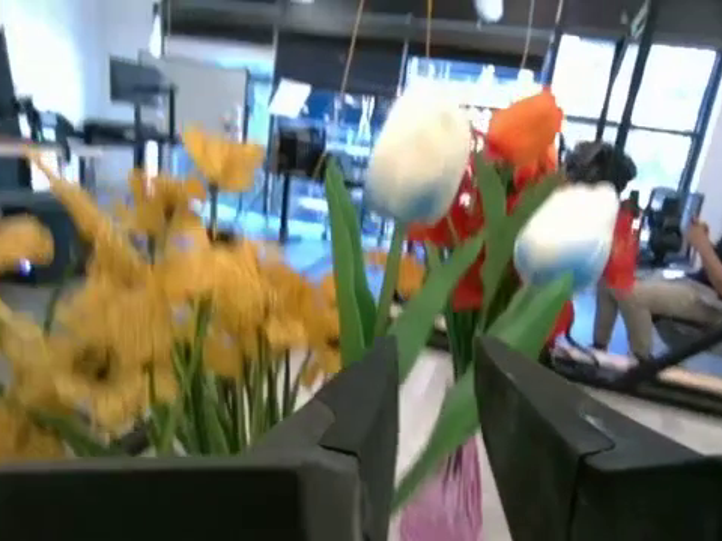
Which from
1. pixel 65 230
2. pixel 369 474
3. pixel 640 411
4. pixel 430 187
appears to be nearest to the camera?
pixel 369 474

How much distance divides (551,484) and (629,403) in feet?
2.512

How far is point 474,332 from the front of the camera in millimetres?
353

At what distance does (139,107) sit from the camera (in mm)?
3647

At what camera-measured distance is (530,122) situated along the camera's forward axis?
266 millimetres

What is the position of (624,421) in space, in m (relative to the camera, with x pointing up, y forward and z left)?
(-0.021, 0.064, -0.036)

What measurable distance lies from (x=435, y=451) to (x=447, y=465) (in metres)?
0.219

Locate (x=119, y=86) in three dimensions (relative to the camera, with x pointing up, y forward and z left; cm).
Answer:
(128.7, 350.1, 168.1)

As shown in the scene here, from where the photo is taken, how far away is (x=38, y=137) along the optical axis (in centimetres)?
323.2

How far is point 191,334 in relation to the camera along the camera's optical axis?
7.69 inches

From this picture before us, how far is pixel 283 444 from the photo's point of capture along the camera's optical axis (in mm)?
63

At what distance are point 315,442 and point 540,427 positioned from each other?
0.032m

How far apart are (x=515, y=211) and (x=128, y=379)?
0.227m

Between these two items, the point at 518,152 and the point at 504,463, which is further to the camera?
the point at 518,152

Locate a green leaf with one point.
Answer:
(465,394)

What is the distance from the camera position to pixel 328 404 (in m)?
0.072

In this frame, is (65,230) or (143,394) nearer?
(143,394)

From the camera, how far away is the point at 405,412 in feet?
1.991
